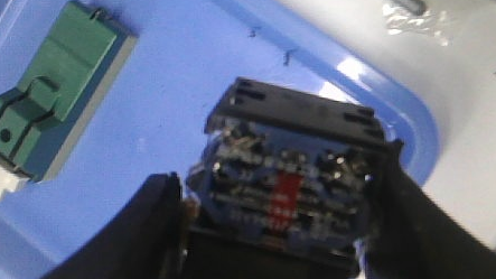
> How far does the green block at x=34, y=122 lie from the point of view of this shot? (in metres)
0.347m.
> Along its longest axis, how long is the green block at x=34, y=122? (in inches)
4.4in.
